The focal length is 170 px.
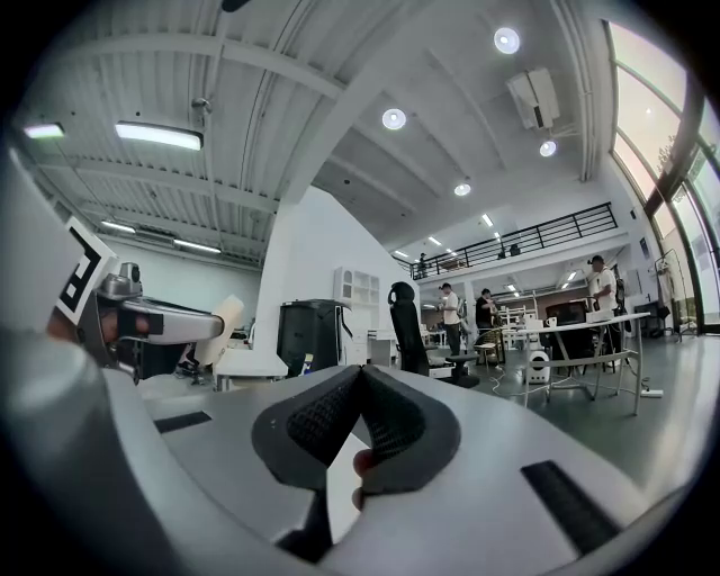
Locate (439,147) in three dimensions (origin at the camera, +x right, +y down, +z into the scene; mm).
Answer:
(2502, -4347, 4360)

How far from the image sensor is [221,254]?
406.9 cm

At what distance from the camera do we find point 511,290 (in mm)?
5616

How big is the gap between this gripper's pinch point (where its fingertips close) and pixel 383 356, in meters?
3.469

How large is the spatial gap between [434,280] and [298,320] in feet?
19.263

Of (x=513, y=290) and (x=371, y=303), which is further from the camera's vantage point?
(x=513, y=290)

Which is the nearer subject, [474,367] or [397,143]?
[474,367]

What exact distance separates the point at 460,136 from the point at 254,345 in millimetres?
6878

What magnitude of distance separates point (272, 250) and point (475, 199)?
272.08 inches

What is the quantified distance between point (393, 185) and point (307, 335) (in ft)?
21.700

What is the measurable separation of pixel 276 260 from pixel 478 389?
3024 mm

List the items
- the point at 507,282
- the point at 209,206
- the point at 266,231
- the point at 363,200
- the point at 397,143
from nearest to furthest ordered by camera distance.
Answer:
the point at 209,206 → the point at 266,231 → the point at 397,143 → the point at 507,282 → the point at 363,200

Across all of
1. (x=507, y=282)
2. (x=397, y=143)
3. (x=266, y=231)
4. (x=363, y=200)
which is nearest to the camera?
(x=266, y=231)

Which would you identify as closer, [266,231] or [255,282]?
[266,231]

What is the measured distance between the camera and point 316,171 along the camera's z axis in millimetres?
1647

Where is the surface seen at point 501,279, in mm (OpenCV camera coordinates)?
(4759, -103, 4859)

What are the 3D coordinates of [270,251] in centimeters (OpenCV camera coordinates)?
(-112.2, -38.4, 193.3)

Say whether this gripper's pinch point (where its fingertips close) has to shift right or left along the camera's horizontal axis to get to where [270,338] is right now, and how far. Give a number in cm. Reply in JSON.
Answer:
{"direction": "left", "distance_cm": 101.9}

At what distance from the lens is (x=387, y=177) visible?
5813 millimetres

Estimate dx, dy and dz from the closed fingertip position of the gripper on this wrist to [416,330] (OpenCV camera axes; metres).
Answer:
(0.360, 0.252, 0.932)

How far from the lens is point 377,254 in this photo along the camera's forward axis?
439.0cm

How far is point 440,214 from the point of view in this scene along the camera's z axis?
6.556 metres

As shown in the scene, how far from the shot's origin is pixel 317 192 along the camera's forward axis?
355.7cm

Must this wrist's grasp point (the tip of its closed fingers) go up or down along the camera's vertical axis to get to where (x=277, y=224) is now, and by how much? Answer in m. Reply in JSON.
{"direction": "up", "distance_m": 0.813}

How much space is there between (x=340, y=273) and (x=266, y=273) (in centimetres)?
163.2

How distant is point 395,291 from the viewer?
1.304m

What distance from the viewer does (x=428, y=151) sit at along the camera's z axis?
4568 mm
